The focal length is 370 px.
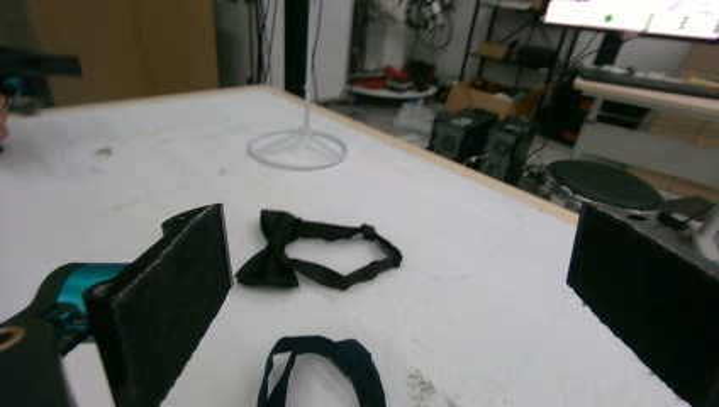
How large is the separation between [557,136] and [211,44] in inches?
95.35

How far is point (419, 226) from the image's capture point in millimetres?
382

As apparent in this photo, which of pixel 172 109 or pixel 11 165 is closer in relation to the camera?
pixel 11 165

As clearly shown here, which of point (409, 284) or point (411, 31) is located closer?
point (409, 284)

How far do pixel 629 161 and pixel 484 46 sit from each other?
66.18 inches

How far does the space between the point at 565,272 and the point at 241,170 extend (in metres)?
0.367

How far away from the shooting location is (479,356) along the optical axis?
25.0cm

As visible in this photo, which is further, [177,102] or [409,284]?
[177,102]

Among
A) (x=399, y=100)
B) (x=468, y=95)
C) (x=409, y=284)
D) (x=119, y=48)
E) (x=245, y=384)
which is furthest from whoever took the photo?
(x=399, y=100)

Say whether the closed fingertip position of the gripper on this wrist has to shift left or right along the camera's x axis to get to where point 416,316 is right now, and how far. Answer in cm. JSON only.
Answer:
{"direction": "right", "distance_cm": 3.3}

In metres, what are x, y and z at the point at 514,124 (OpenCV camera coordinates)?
(0.765, -0.385, 1.818)

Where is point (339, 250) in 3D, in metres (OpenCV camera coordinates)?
(-0.018, 0.043, 0.336)

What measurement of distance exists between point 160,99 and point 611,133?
175.6 cm

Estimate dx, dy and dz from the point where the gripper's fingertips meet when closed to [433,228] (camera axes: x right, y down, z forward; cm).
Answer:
(6.7, 2.0, 27.0)

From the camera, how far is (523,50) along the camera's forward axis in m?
2.684

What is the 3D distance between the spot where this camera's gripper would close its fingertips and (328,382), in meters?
0.155

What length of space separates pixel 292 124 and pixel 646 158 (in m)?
1.686

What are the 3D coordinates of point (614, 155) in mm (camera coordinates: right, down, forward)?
(1152, -214, 1655)

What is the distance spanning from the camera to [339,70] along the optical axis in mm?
2605

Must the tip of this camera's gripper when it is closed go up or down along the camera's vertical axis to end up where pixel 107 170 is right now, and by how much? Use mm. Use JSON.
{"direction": "up", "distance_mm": 44}

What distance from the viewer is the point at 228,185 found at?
41.7cm

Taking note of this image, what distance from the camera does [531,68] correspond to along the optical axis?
9.108ft

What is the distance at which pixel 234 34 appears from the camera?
7.483 feet

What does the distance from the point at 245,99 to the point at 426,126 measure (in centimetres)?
216.0

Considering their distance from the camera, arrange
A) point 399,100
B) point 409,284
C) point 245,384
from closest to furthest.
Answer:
point 245,384 < point 409,284 < point 399,100

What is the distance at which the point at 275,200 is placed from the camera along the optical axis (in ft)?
1.306

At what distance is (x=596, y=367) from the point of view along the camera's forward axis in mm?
252
